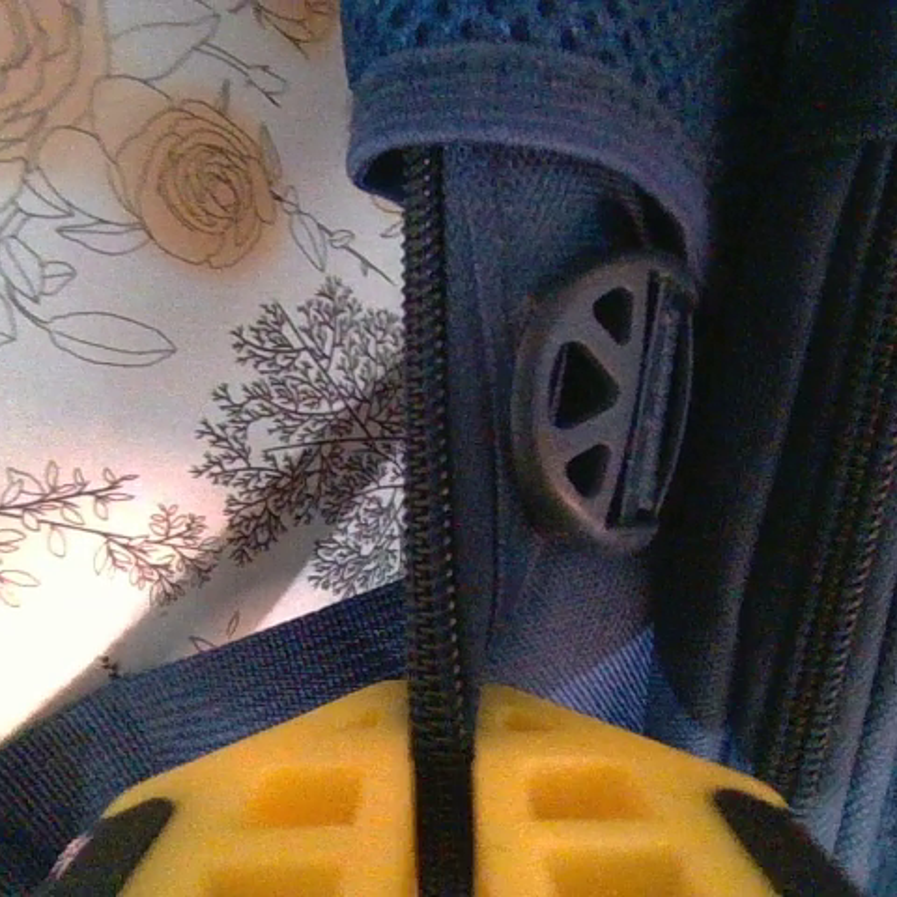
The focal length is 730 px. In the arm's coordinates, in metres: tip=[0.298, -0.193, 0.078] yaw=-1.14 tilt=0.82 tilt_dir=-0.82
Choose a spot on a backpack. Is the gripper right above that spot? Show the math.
Backpack: at (871, 374)
Spot straight below the gripper: (204, 584)
Offset right in the picture ≈ 0.045 m
Offset up in the picture ≈ 0.042 m
Picture right, in the arm's axes = (cos(yaw), sin(yaw)) = (cos(-1.14), sin(-1.14)) = (0.418, -0.909)
Picture up, in the arm's axes = (-sin(yaw), cos(yaw)) = (0.909, 0.418)
Move = offset right × picture right + offset up × picture up = 0.045 × (0.418, -0.909) + 0.042 × (0.909, 0.418) = (0.057, -0.023) m
New position = tip + move = (0.298, -0.193) + (0.057, -0.023) = (0.355, -0.216) m
Distance to move = √(0.057² + (-0.023)²) = 0.061 m
Lined up (within 0.02 m)? 0.061 ≥ 0.02, so no
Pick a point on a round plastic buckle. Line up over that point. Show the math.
Round plastic buckle: at (600, 412)
Spot straight below the gripper: (204, 584)
Offset right in the picture ≈ 0.022 m
Offset up in the picture ≈ 0.037 m
Picture right, in the arm's axes = (cos(yaw), sin(yaw)) = (cos(-1.14), sin(-1.14)) = (0.418, -0.909)
Picture up, in the arm's axes = (-sin(yaw), cos(yaw)) = (0.909, 0.418)
Move = offset right × picture right + offset up × picture up = 0.022 × (0.418, -0.909) + 0.037 × (0.909, 0.418) = (0.043, -0.005) m
New position = tip + move = (0.298, -0.193) + (0.043, -0.005) = (0.341, -0.198) m
Distance to move = √(0.043² + (-0.005)²) = 0.043 m
Lined up already (within 0.02 m)? 0.043 ≥ 0.02, so no
